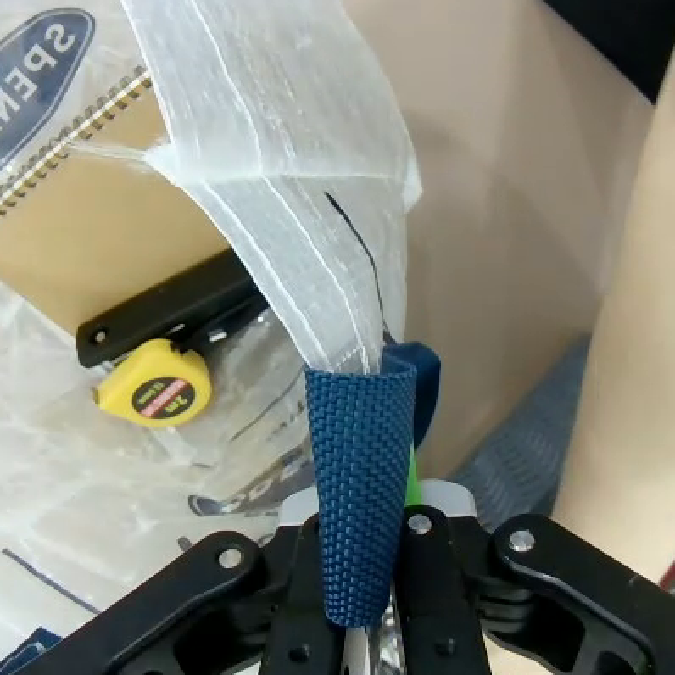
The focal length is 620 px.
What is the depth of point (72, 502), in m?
0.424
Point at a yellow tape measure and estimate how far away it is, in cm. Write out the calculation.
Pixel: (160, 389)
Endpoints: (117, 367), (205, 406)
Size in the image = sqrt((205 - 117)^2 + (406 - 367)^2) = 96 px
Actual size ≈ 6.1 cm
Depth = focal length * actual size / size in the image = 620 * 6.1 / 96 = 39.4 cm
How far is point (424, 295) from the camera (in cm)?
39.2
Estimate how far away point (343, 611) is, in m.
0.086
